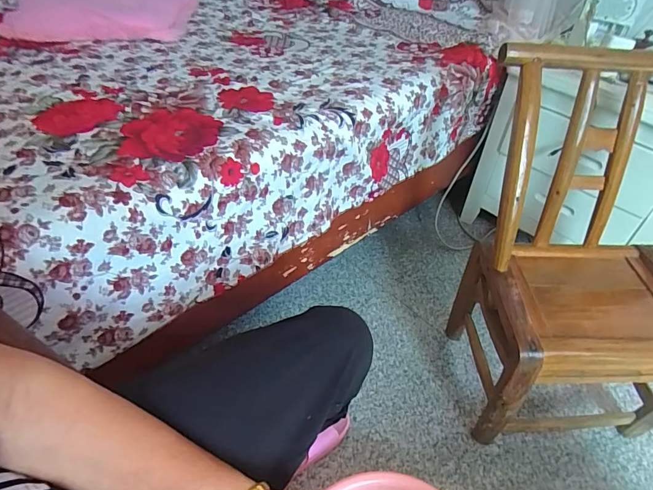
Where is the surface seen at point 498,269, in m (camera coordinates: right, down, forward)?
(0.302, 0.043, 0.678)

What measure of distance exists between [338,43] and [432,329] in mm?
754

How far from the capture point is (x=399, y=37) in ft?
3.377

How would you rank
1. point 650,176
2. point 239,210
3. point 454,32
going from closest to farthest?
point 239,210 → point 650,176 → point 454,32

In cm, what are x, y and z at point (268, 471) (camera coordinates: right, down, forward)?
(-5.7, 23.0, 41.2)

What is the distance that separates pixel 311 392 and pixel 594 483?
65.9 cm

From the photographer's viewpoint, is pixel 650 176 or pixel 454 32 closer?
pixel 650 176

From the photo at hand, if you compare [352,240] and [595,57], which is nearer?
[595,57]

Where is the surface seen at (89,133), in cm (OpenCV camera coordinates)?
(-35.8, -17.1, 63.2)

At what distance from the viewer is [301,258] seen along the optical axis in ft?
2.754

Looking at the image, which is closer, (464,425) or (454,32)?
(464,425)

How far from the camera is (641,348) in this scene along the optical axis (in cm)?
59.5

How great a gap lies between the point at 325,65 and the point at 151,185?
1.704ft

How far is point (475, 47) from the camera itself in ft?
3.156

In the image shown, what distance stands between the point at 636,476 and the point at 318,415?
2.366ft

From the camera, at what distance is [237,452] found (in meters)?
0.400

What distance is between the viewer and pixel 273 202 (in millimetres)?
694

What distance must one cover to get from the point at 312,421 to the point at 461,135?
2.809ft

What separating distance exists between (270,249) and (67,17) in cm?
77.7

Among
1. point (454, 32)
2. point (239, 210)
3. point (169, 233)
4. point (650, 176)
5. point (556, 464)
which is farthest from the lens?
point (454, 32)

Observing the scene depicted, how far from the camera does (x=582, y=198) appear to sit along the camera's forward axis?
3.159ft

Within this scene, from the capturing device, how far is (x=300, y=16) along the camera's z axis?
1.151 m

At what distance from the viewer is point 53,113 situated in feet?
2.229
